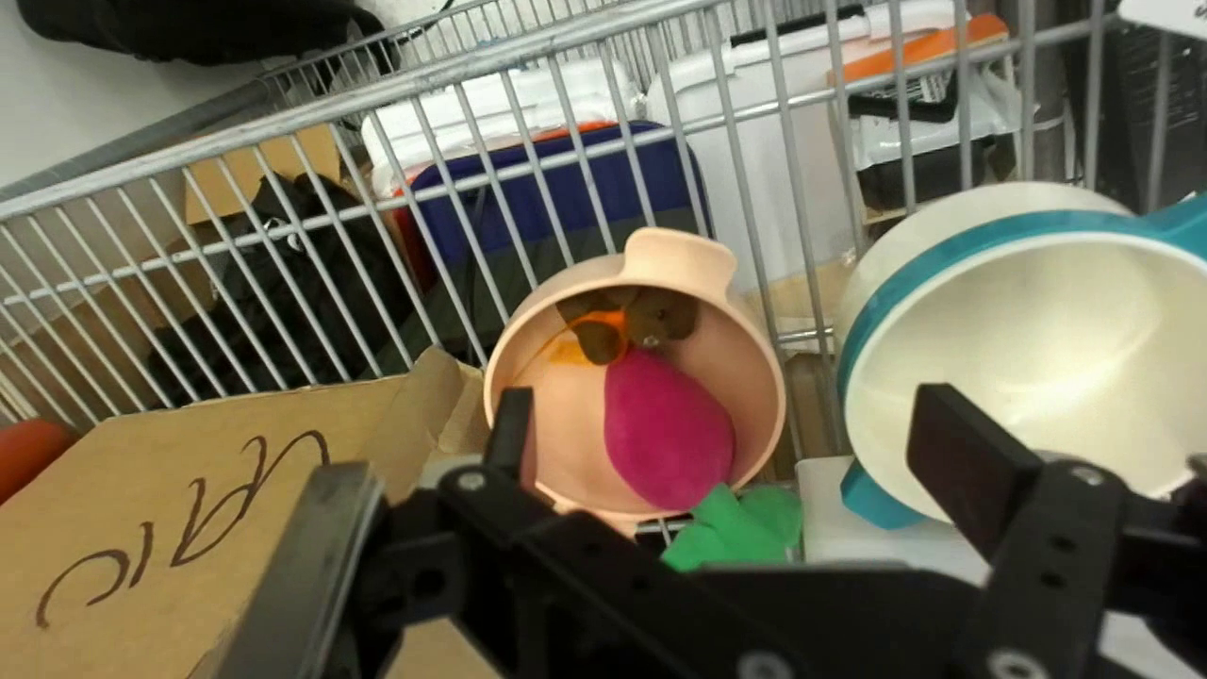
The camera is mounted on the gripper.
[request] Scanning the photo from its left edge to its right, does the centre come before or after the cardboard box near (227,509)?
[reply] after
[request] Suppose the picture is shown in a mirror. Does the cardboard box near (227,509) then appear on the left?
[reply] no
